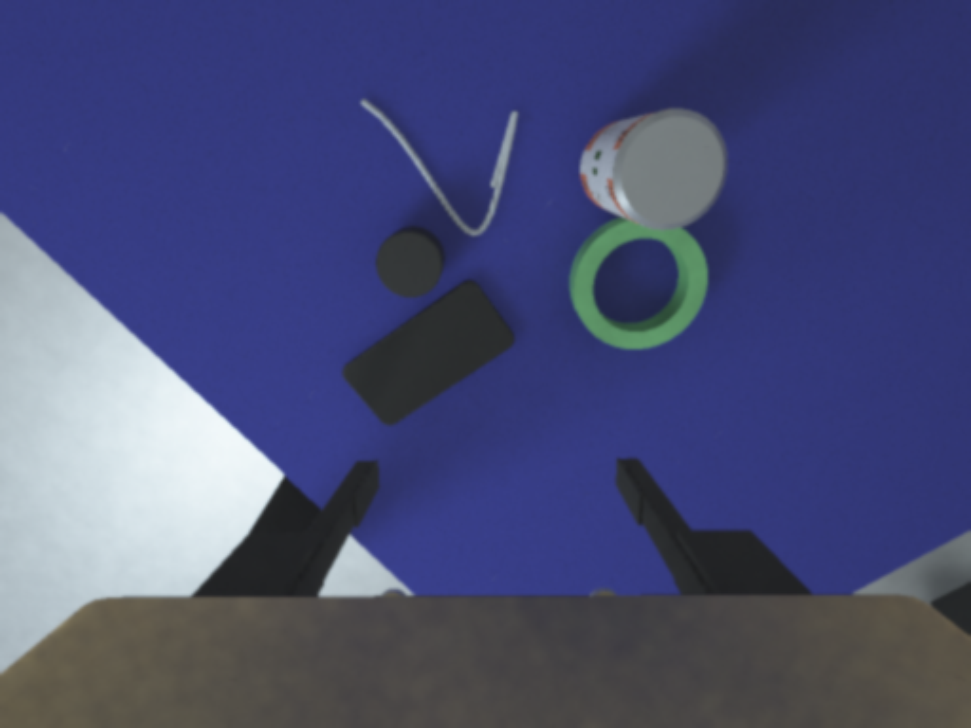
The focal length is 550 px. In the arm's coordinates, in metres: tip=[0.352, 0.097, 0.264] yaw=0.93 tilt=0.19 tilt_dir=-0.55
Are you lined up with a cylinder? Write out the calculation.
Cylinder: at (410, 262)
Going straight down, the gripper lands at: (488, 275)
Offset right in the picture ≈ -0.059 m
Offset up in the picture ≈ 0.019 m
Picture right, in the arm's axes = (cos(yaw), sin(yaw)) = (cos(0.93), sin(0.93)) = (0.598, 0.802)
Picture up, in the arm's axes = (-sin(yaw), cos(yaw)) = (-0.802, 0.598)
Move = offset right × picture right + offset up × picture up = -0.059 × (0.598, 0.802) + 0.019 × (-0.802, 0.598) = (-0.051, -0.036) m
New position = tip + move = (0.352, 0.097) + (-0.051, -0.036) = (0.301, 0.061) m
Distance to move = √((-0.051)² + (-0.036)²) = 0.062 m
Lined up (within 0.02 m)? 0.062 ≥ 0.02, so no
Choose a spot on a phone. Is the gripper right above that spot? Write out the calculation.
Phone: at (429, 353)
Going straight down, the gripper lands at: (488, 275)
Offset right in the picture ≈ -0.051 m
Offset up in the picture ≈ -0.065 m
Picture right, in the arm's axes = (cos(yaw), sin(yaw)) = (cos(0.93), sin(0.93)) = (0.598, 0.802)
Picture up, in the arm's axes = (-sin(yaw), cos(yaw)) = (-0.802, 0.598)
Move = offset right × picture right + offset up × picture up = -0.051 × (0.598, 0.802) + (-0.065) × (-0.802, 0.598) = (0.022, -0.080) m
New position = tip + move = (0.352, 0.097) + (0.022, -0.080) = (0.374, 0.017) m
Distance to move = √(0.022² + (-0.080)²) = 0.083 m
Lined up (within 0.02 m)? 0.083 ≥ 0.02, so no
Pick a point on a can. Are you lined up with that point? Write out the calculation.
Can: at (657, 167)
Going straight down, the gripper lands at: (488, 275)
Offset right in the picture ≈ 0.097 m
Offset up in the picture ≈ 0.085 m
Picture right, in the arm's axes = (cos(yaw), sin(yaw)) = (cos(0.93), sin(0.93)) = (0.598, 0.802)
Picture up, in the arm's axes = (-sin(yaw), cos(yaw)) = (-0.802, 0.598)
Move = offset right × picture right + offset up × picture up = 0.097 × (0.598, 0.802) + 0.085 × (-0.802, 0.598) = (-0.010, 0.129) m
New position = tip + move = (0.352, 0.097) + (-0.010, 0.129) = (0.342, 0.226) m
Distance to move = √((-0.010)² + 0.129²) = 0.129 m
Lined up (within 0.02 m)? 0.129 ≥ 0.02, so no
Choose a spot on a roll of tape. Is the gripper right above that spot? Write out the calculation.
Roll of tape: at (668, 315)
Going straight down, the gripper lands at: (488, 275)
Offset right in the picture ≈ 0.148 m
Offset up in the picture ≈ -0.033 m
Picture right, in the arm's axes = (cos(yaw), sin(yaw)) = (cos(0.93), sin(0.93)) = (0.598, 0.802)
Picture up, in the arm's axes = (-sin(yaw), cos(yaw)) = (-0.802, 0.598)
Move = offset right × picture right + offset up × picture up = 0.148 × (0.598, 0.802) + (-0.033) × (-0.802, 0.598) = (0.115, 0.099) m
New position = tip + move = (0.352, 0.097) + (0.115, 0.099) = (0.467, 0.196) m
Distance to move = √(0.115² + 0.099²) = 0.152 m
Lined up (within 0.02 m)? 0.152 ≥ 0.02, so no
